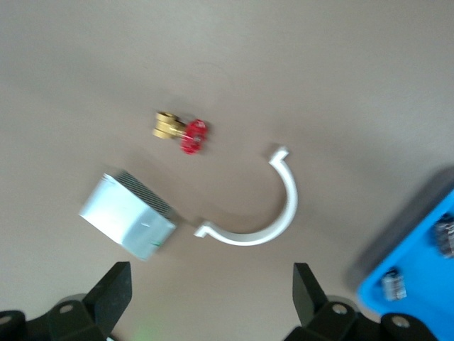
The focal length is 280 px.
how much further does the gripper need to advance to be level with the red valve at pixel 194,136
In cm, please. Tell me briefly.
22.4 cm from the fingertips.
Calculate the tool-frame translation, excluding approach, that aligns the gripper with the red valve at pixel 194,136. In cm, please. Answer in a sentence.
Correction is 3.8 cm to the left and 9.4 cm up.
Tell me how far the end effector's fingertips are from the white curved clip at pixel 242,239. In cm, please. Tell me briefly.
roughly 28.8 cm
